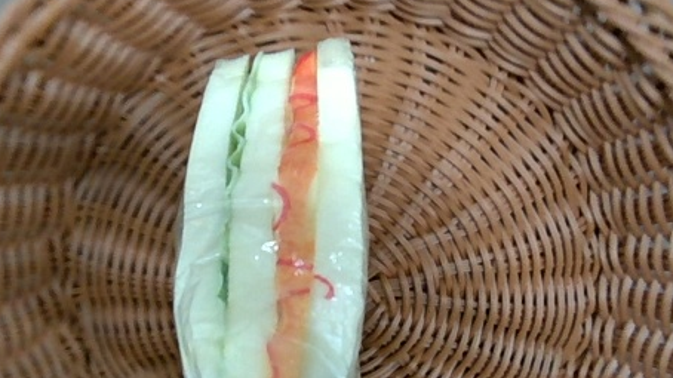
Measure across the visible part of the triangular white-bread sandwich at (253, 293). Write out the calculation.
Physical size ≈ 4.8 cm
Edge pixels: (175, 293), (363, 293)
Size in the image = 363 - 175 = 188 px
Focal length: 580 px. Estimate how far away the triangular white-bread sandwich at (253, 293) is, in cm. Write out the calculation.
Distance from the camera = focal length × physical size / size in the image = 580 × 4.8 / 188 = 14.8 cm
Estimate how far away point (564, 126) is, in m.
0.221
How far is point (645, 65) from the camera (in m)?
0.179
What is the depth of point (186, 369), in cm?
13.9
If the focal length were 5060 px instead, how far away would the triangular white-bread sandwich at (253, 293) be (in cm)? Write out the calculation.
Distance from the camera = focal length × physical size / size in the image = 5060 × 4.8 / 188 = 129.2 cm
